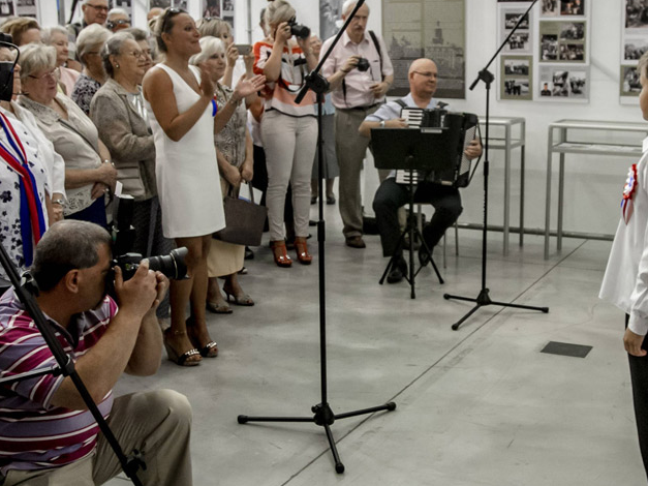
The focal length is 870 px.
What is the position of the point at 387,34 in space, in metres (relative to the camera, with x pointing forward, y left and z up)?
(6.81, -0.50, 1.64)

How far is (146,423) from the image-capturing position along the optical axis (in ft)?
8.61

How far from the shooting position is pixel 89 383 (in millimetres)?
2259

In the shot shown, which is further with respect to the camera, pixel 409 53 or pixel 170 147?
pixel 409 53

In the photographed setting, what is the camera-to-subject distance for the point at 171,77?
13.4 ft

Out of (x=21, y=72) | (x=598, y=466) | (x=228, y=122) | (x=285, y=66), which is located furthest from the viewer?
(x=285, y=66)

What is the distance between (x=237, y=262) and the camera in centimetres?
512

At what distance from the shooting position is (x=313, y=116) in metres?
6.19

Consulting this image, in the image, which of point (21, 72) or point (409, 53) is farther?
point (409, 53)

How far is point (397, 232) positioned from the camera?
581cm

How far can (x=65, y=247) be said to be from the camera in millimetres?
2379

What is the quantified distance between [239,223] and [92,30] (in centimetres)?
130

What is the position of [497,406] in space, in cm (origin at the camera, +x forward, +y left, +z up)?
(373, -75, -71)

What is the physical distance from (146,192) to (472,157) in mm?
2260

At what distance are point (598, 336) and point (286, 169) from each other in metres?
2.53

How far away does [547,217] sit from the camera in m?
5.99

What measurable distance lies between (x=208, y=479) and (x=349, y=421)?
0.69 metres

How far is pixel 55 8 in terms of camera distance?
6.94m

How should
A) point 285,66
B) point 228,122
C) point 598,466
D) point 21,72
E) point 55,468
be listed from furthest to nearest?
point 285,66
point 228,122
point 21,72
point 598,466
point 55,468

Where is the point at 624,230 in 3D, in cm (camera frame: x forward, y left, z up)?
(255, -91, 4)

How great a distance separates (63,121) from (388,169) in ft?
6.51

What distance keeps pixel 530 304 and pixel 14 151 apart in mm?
3084

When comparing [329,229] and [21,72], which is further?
[329,229]
